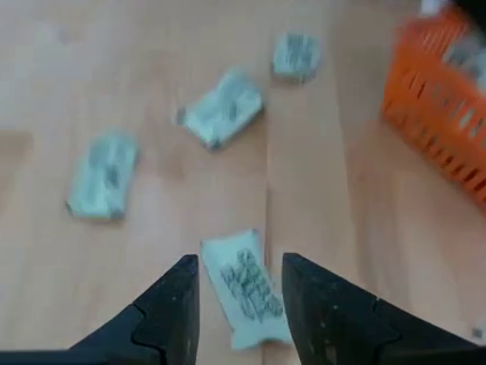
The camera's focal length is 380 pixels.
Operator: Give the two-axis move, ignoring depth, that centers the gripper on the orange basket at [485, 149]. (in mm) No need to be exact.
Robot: 132 millimeters right / 16 millimeters up
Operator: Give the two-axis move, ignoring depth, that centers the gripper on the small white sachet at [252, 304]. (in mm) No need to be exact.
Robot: 12 millimeters right / 47 millimeters down
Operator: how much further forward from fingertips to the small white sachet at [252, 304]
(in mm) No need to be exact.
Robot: about 47 millimeters
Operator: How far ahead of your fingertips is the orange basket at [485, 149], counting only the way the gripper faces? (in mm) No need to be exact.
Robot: about 89 millimeters
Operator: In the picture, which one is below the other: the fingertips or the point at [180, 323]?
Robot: the point at [180, 323]
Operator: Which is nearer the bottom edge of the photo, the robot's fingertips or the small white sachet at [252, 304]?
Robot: the small white sachet at [252, 304]
